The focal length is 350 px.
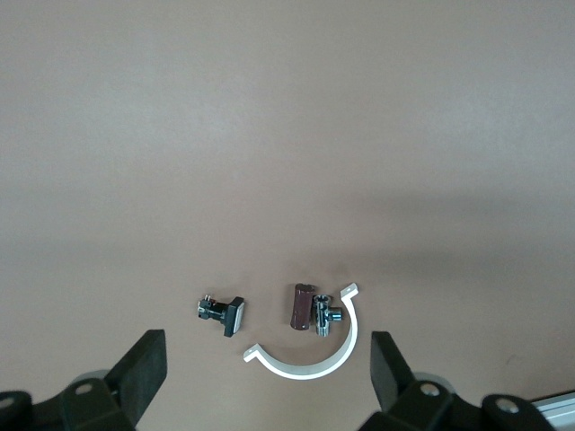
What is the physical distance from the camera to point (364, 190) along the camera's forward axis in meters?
0.487

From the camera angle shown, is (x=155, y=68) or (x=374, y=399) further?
(x=374, y=399)

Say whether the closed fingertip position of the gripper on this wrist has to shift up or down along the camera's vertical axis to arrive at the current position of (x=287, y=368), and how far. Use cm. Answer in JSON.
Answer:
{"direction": "down", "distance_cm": 16.5}

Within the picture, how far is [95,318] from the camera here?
530mm

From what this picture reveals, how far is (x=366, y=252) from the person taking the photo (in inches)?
19.80

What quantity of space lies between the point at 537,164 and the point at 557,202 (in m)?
0.062

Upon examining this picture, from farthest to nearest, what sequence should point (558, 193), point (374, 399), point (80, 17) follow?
point (374, 399) → point (558, 193) → point (80, 17)

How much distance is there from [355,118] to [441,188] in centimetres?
15.5

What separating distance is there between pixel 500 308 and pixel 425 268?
0.436 feet

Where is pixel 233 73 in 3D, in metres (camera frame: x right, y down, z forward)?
(-0.076, -0.195, 0.461)

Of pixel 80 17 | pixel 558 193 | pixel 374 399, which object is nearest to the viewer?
pixel 80 17

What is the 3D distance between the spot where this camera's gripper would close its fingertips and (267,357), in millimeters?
390

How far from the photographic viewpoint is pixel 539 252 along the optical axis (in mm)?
498

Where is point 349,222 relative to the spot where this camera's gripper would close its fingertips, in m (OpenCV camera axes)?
(0.094, -0.058, 0.331)

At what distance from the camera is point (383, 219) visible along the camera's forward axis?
1.620 ft

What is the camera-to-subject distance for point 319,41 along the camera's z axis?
45.2 centimetres

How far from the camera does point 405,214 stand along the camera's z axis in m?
0.491

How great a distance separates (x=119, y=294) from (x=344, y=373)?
36.5 centimetres

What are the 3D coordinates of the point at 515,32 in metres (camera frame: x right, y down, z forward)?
(0.290, -0.241, 0.446)

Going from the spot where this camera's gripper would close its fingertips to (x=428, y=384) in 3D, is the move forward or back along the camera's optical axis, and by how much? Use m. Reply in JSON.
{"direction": "back", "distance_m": 0.056}

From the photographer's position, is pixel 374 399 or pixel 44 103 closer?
pixel 44 103

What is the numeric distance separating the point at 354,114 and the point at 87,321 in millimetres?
502

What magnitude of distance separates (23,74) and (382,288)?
57.9 cm

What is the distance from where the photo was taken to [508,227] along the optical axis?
0.492m

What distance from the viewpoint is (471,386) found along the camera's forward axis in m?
0.539

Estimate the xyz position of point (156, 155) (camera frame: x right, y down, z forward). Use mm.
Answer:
(-186, -89, 483)

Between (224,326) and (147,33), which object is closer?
(147,33)
